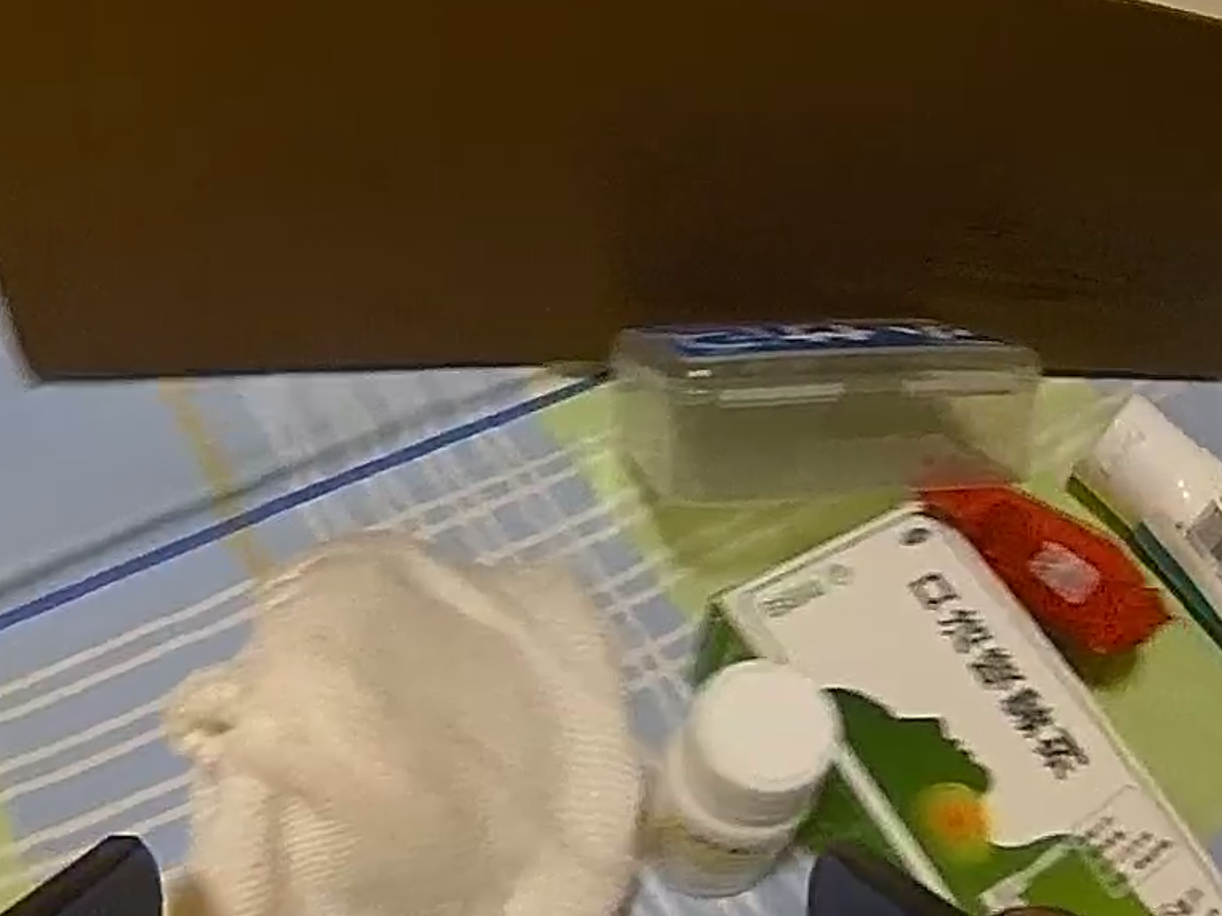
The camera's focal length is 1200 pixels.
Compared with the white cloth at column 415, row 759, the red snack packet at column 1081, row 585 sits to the right in the photo.
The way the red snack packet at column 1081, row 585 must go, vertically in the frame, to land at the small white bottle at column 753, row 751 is down.
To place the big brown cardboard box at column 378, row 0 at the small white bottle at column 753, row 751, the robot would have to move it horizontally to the right in the image.
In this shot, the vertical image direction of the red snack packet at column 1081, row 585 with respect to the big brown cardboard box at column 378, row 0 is down.
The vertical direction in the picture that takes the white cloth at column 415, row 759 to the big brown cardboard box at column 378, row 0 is up.
